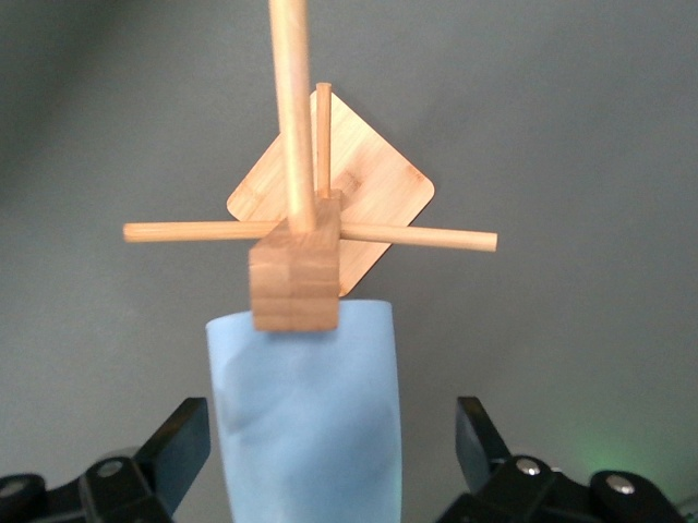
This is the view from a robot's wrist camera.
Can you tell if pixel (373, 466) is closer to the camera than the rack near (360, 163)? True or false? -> True
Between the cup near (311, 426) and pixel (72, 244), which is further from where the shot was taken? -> Pixel (72, 244)
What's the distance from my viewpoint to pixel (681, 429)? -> 52.1 cm
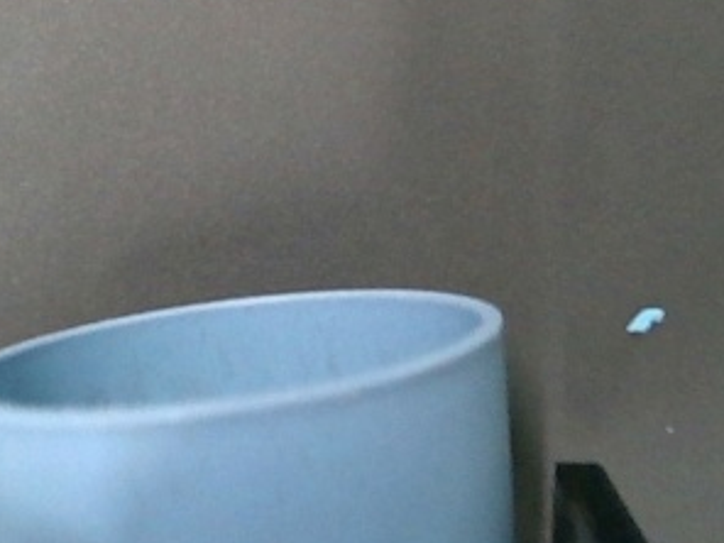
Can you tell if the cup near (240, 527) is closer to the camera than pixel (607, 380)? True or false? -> True
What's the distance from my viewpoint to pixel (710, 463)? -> 18.2 cm
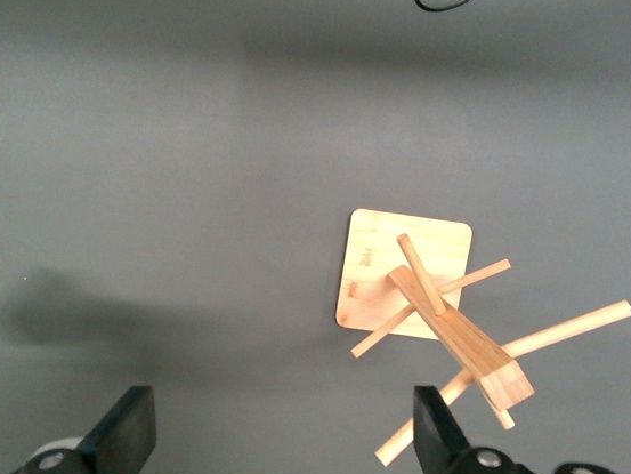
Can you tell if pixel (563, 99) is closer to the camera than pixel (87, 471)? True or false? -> False
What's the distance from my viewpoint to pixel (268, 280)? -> 59.7 cm
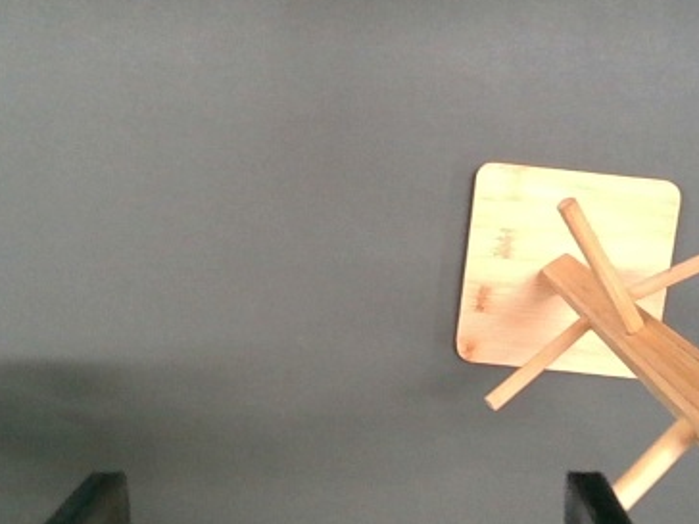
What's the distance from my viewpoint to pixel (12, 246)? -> 61.8 cm
